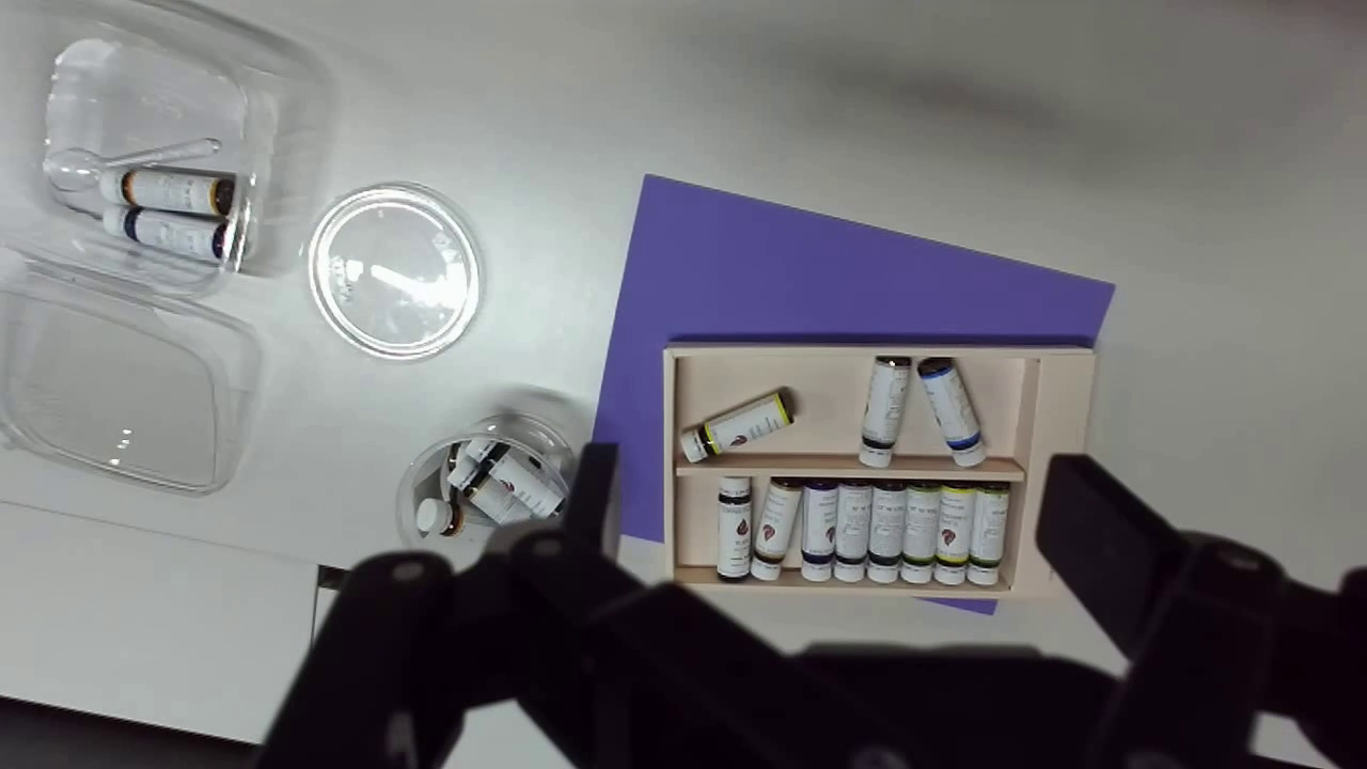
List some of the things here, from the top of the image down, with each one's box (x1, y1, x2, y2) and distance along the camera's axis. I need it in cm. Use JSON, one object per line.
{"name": "clear plastic container", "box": [0, 0, 332, 493], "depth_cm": 55.8}
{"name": "clear plastic spoon", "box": [44, 138, 222, 192], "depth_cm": 52.5}
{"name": "small labeled bottle", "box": [99, 168, 236, 217], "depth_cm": 51.1}
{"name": "purple paper sheet", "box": [594, 176, 1114, 542], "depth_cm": 53.4}
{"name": "clear round lid", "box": [307, 183, 480, 360], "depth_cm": 53.5}
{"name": "small labeled bottle", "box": [103, 206, 227, 264], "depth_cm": 51.7}
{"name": "wooden box", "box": [663, 345, 1095, 598], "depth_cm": 54.3}
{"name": "small labeled bottle", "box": [859, 357, 912, 468], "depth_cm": 53.2}
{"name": "small labeled bottle", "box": [917, 358, 987, 467], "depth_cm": 53.6}
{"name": "small labeled bottle", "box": [679, 389, 795, 462], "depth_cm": 53.9}
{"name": "clear plastic container", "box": [396, 412, 577, 570], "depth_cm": 56.3}
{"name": "small labeled bottle", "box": [717, 477, 752, 582], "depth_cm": 56.3}
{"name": "small labeled bottle", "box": [751, 478, 803, 581], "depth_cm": 56.0}
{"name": "small labeled bottle", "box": [801, 480, 838, 582], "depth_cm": 55.6}
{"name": "small labeled bottle", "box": [834, 480, 874, 583], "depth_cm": 55.3}
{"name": "small labeled bottle", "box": [867, 481, 907, 584], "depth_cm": 55.6}
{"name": "small labeled bottle", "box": [900, 482, 942, 584], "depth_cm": 55.3}
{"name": "small labeled bottle", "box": [933, 483, 976, 585], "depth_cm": 55.1}
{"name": "small labeled bottle", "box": [967, 483, 1009, 586], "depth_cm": 56.1}
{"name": "small labeled bottle", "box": [415, 499, 462, 537], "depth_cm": 51.6}

